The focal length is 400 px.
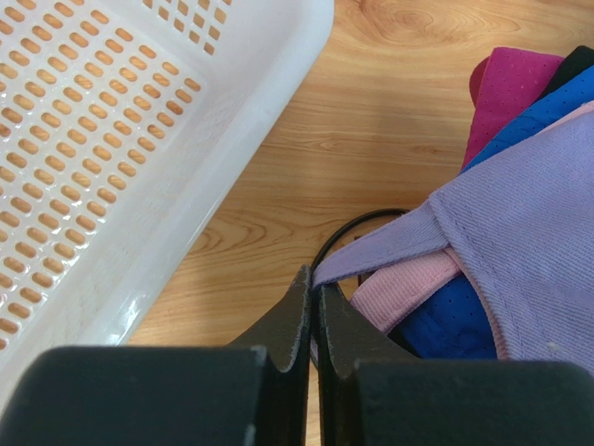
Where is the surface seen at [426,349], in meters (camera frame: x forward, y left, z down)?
(0.132, -0.043, 0.042)

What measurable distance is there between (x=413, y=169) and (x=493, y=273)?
0.613 ft

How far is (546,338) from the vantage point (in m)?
0.118

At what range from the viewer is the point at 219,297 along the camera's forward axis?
0.257 m

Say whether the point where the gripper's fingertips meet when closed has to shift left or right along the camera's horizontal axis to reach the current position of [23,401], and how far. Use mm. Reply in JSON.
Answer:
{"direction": "left", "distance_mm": 29}

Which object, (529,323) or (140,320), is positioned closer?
(529,323)

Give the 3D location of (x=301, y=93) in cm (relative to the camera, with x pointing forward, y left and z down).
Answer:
(28.1, -0.4, -9.0)

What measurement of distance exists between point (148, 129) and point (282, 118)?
8.6 cm

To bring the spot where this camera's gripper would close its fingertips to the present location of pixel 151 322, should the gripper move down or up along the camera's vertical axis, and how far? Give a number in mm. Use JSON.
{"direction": "down", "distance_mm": 40}

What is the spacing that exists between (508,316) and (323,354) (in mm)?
76

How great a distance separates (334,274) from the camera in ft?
0.427

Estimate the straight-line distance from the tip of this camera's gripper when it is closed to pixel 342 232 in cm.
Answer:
13.5

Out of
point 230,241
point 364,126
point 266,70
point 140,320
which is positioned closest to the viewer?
point 140,320

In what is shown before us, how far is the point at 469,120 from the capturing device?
1.041 ft

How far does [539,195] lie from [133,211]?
206mm

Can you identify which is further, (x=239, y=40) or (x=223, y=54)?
(x=223, y=54)

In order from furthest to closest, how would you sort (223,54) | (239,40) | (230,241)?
(230,241) > (223,54) > (239,40)

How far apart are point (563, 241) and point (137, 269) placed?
0.475 ft

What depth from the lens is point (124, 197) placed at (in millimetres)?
242

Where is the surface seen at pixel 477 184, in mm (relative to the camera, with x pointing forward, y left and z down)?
(133, -62, -13)

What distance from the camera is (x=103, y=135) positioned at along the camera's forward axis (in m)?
0.240

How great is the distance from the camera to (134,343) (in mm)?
243

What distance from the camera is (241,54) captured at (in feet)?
0.713

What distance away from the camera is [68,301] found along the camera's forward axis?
218 millimetres

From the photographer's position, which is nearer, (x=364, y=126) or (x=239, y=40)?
(x=239, y=40)

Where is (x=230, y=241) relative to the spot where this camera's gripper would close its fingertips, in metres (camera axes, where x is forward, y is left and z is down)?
(0.113, 0.049, -0.009)

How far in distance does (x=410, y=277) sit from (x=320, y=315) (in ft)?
0.140
